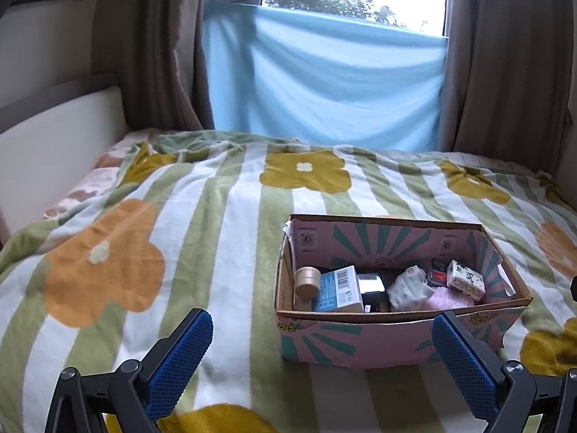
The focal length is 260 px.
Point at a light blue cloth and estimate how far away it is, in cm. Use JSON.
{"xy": [323, 76], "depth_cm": 87.9}
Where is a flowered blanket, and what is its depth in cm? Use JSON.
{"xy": [221, 241], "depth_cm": 39.4}
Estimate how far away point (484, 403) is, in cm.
6.2
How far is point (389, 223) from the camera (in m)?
0.374
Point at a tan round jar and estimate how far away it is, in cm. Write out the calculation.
Position in the image: (306, 281)
Opposite edges: (306, 300), (308, 266)
Size in pixels = √((308 - 306)² + (300 - 266)²) = 34 px
True size ≈ 4.4 cm
Depth = focal length · true size / size in pixels = 260 · 4.4 / 34 = 33.6 cm
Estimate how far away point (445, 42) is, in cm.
80.9
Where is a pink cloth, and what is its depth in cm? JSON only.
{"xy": [448, 301], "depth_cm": 33.4}
